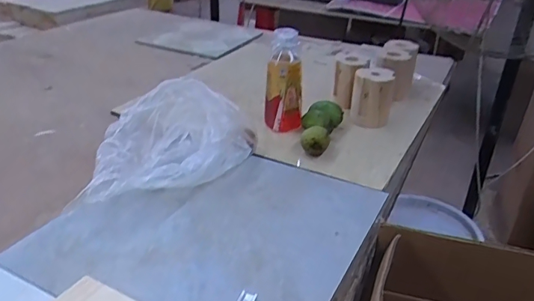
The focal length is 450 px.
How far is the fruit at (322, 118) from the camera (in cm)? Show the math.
Edge pixels: (301, 117), (343, 116)
Actual size ≈ 8.2 cm
Apparent size = √((343 - 301)² + (117 - 116)²) = 42 px
Depth = focal length × actual size / apparent size = 450 × 8.2 / 42 = 87.9 cm
